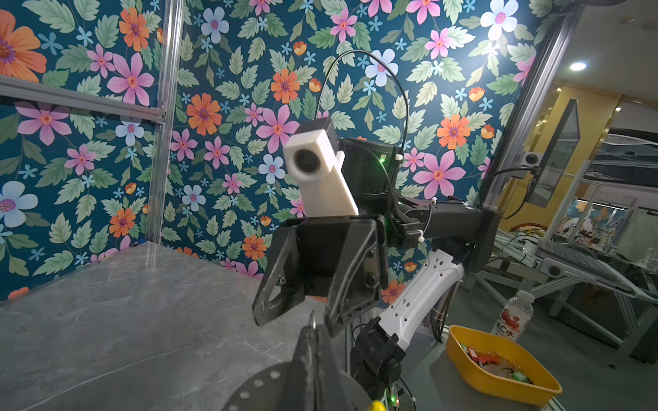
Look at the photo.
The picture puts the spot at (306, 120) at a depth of 70.2 centimeters.
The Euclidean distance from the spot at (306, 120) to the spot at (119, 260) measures 66.4 centimeters.
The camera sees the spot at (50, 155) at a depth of 49.8 centimeters.
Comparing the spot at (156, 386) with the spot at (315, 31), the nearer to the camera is the spot at (156, 386).
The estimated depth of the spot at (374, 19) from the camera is 62.3 centimeters.
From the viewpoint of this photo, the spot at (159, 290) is 60.0 centimeters away.
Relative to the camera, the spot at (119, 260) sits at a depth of 65.9 centimeters.
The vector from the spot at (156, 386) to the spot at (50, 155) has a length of 50.9 centimeters.
